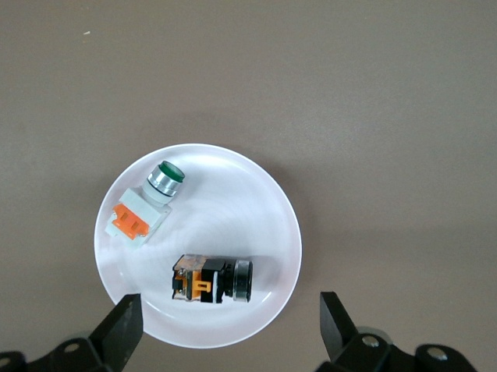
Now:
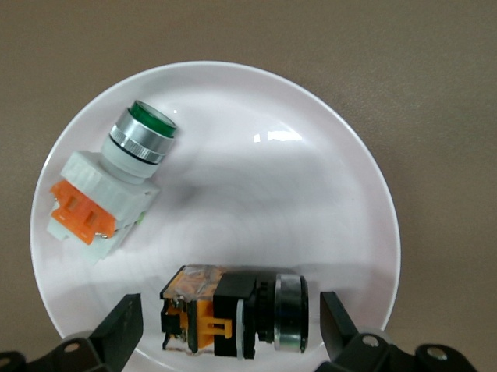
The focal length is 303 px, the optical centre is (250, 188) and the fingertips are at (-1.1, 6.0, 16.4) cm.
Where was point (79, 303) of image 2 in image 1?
[119, 276]
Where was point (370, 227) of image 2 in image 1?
[288, 236]
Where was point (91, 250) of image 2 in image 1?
[132, 243]
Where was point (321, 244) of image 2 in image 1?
[262, 245]
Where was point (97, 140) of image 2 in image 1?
[137, 180]
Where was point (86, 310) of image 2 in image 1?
[124, 282]
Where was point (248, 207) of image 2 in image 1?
[222, 221]
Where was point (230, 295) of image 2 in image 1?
[210, 269]
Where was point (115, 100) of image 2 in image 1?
[151, 159]
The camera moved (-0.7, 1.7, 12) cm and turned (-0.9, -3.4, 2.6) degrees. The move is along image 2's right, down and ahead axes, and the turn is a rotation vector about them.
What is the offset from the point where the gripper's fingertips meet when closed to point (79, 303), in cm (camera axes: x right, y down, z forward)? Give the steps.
Match in image 1: (119, 276)
Lens distortion: small
With the camera's turn undone = (119, 276) rotated by (0.9, 3.4, -2.6) degrees = (144, 274)
Shift in x = 144 - 79 = 65 px
Pixels from centre = 144 - 250 = -106 px
Depth = (focal length * move right - pixels from centre * move ahead) / shift = (303 * (-0.7) - (-106) * 12) / 65 = (-212.1 - (-1272)) / 65 = 1059.9 / 65 = 16.3 cm
Right of the camera ~ -9.3 cm
Down from the camera ~ 6.3 cm
Offset = (right, down, depth) - fingertips = (-9.3, 6.3, 16.3) - (-1.1, 6.0, 16.4) = (-8.2, 0.3, -0.1) cm
If I closed now, would that point be between the fingertips? no
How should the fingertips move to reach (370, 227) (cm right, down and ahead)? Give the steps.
Match in image 1: (288, 236)
Lens distortion: small
With the camera's turn undone = (288, 236) rotated by (0.9, 3.4, -2.6) degrees = (308, 229)
Shift in x = 308 - 370 = -62 px
Pixels from centre = 308 - 250 = 58 px
Depth = (focal length * move right - pixels from centre * move ahead) / shift = (303 * (-0.7) - 58 * 12) / (-62) = (-212.1 - 696) / (-62) = -908.1 / (-62) = 14.6 cm
Right of the camera = (x - centre x) * depth / focal length = (370 - 250) * 14.6 / 303 = 5.8 cm
Down from the camera = (y - centre y) * depth / focal length = (227 - 188) * 14.6 / 303 = 1.9 cm
Offset = (right, down, depth) - fingertips = (5.8, 1.9, 14.6) - (-1.1, 6.0, 16.4) = (6.9, -4.1, -1.8) cm
If I closed now, would that point be between the fingertips? no
